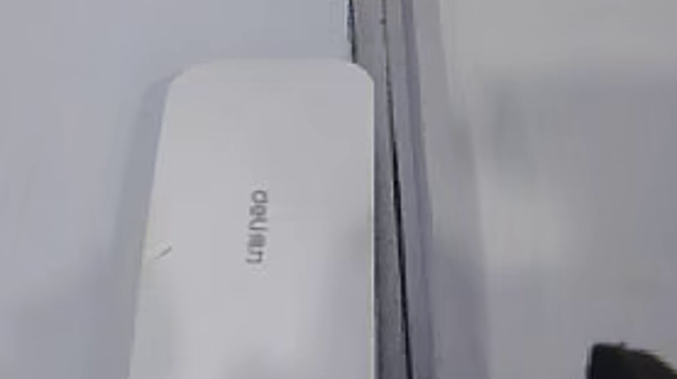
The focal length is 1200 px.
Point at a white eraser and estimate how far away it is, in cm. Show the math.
Pixel: (252, 353)
Edges: (140, 278), (372, 278)
Size in the image = 372 − 140 = 232 px
Real size ≈ 6.0 cm
Distance = focal length × real size / size in the image = 1200 × 6.0 / 232 = 31.0 cm
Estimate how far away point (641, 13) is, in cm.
40.1
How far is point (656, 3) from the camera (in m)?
0.403
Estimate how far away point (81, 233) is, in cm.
35.8
